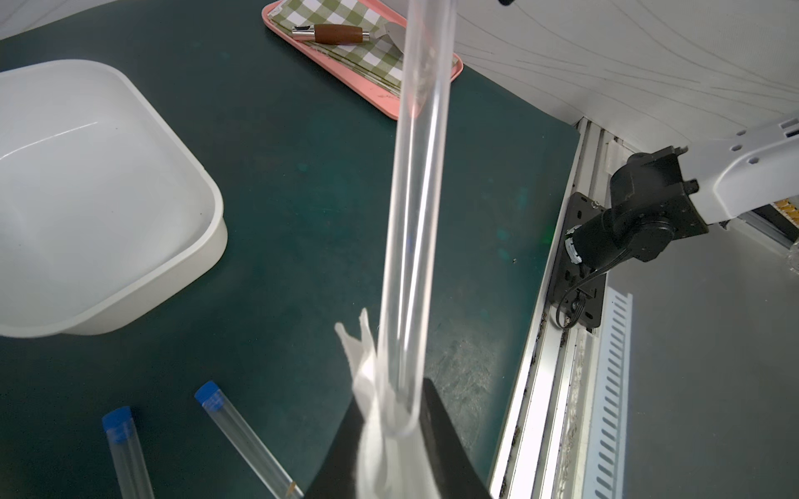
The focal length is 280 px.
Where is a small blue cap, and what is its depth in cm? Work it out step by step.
Pixel: (117, 421)
Endpoints: (113, 410), (124, 440)
Apparent span = √((124 - 113)² + (440 - 410)²) = 32 px
True span ≈ 2.3 cm
Depth = focal length × true span / apparent span = 280 × 2.3 / 32 = 20.1 cm
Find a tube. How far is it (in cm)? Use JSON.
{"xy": [209, 396], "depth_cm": 23.2}
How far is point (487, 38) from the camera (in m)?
0.546
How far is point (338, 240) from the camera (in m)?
0.329
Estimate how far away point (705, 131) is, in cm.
49.5
